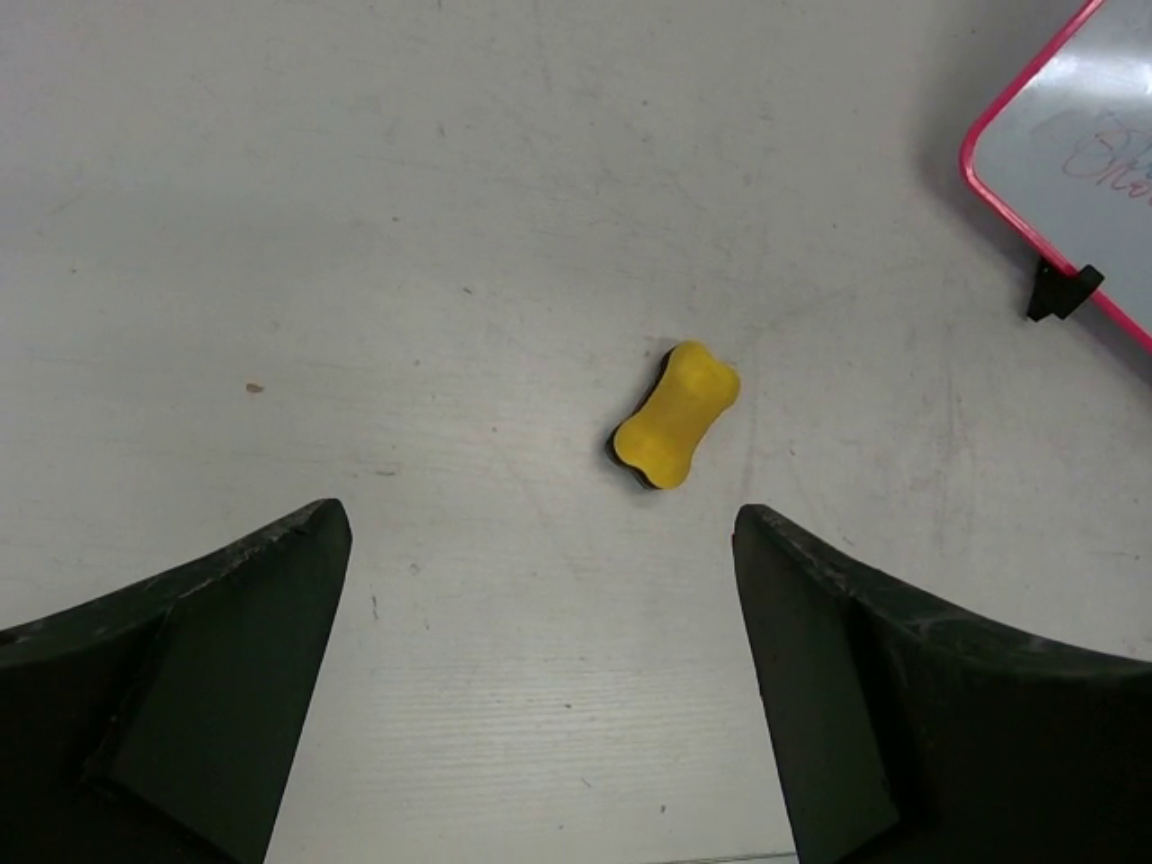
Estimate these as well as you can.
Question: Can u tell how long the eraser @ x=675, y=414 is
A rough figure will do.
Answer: It comes to about 7 centimeters.

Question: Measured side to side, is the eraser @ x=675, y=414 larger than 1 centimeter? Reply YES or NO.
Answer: YES

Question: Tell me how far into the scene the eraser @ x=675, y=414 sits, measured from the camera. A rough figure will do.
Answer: Roughly 34 centimeters from the viewpoint.

